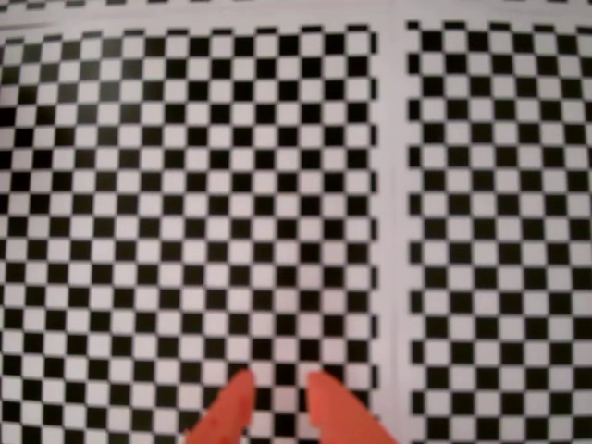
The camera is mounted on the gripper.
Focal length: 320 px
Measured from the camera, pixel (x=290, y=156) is 3.5 inches away.
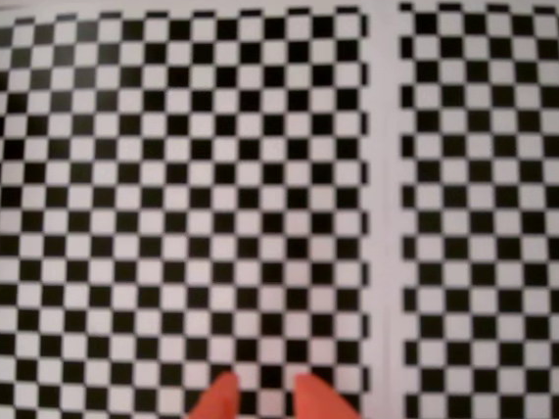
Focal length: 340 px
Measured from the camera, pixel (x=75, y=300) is 3.5 inches away.
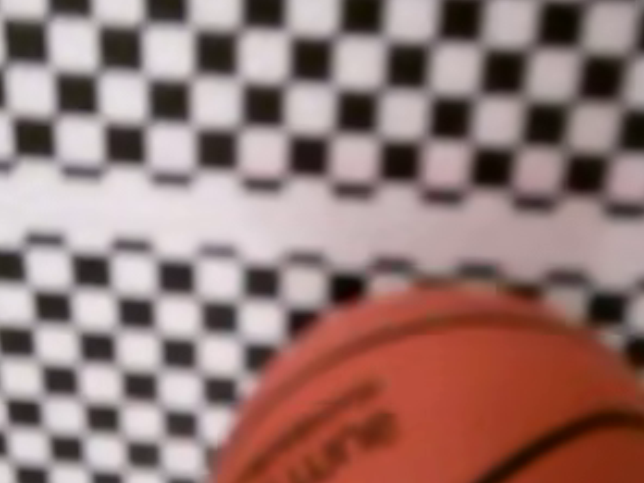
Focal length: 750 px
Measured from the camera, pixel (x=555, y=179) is 4.4 inches away.
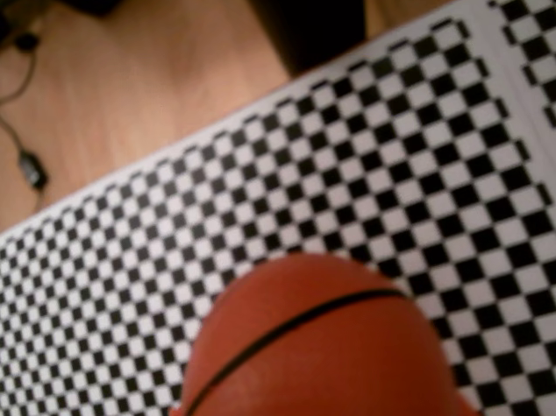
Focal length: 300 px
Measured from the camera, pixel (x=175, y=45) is 27.6 inches away.
